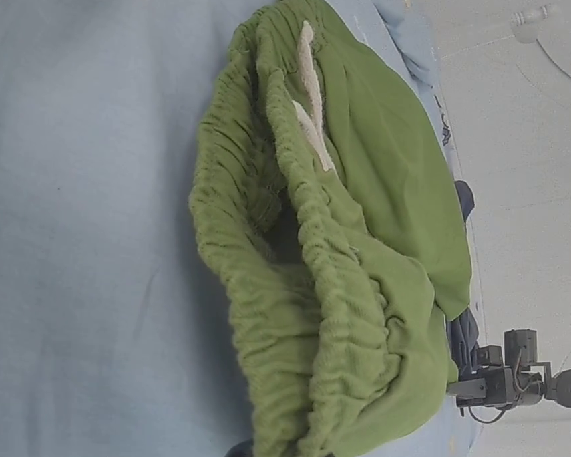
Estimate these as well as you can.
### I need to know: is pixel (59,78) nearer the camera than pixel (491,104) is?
yes

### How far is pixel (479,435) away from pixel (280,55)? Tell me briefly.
Going straight from pixel (479,435) to pixel (280,55) covers 102.7 cm.

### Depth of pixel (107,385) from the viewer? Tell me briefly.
The range from the camera to pixel (107,385) is 8.4 cm.

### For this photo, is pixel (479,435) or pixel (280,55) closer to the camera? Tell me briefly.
Out of pixel (479,435) and pixel (280,55), closest to the camera is pixel (280,55).

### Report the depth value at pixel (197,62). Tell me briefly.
From where the picture was taken, pixel (197,62) is about 14.5 cm away.

